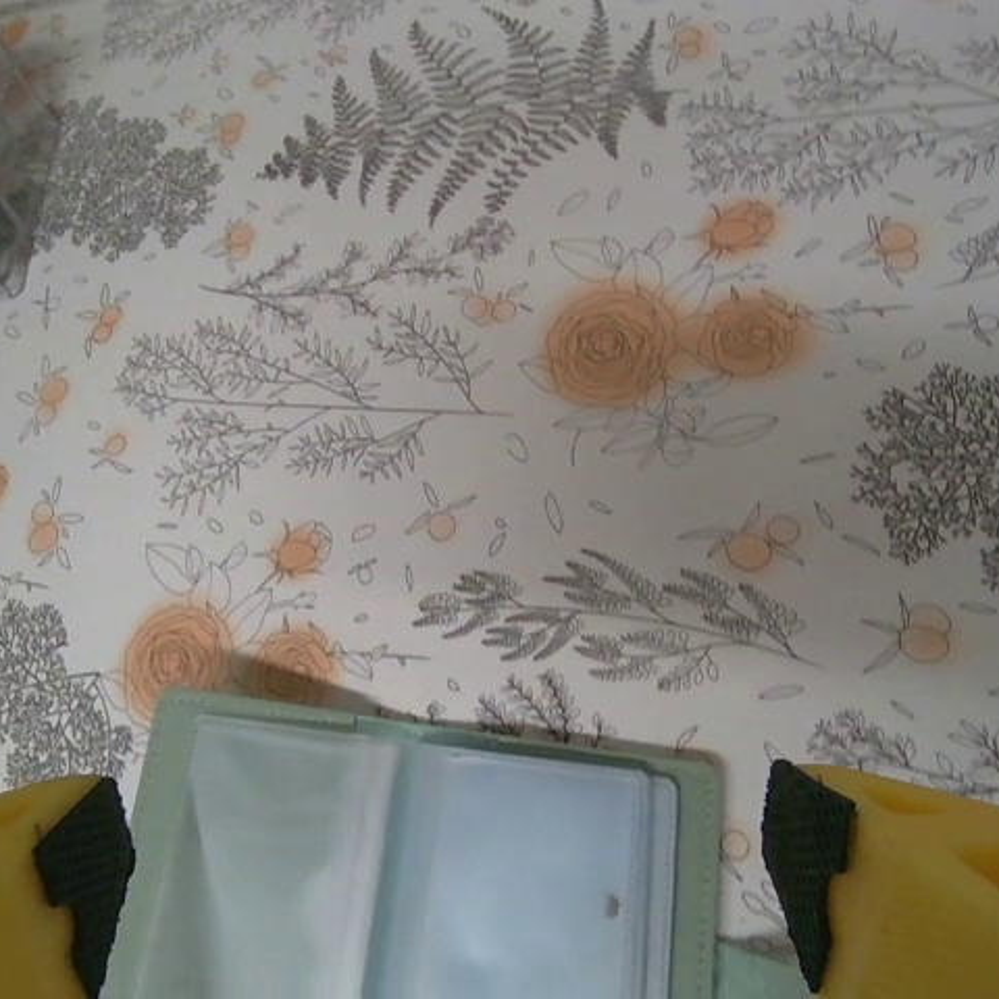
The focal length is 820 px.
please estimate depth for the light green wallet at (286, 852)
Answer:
Maybe 222 mm.
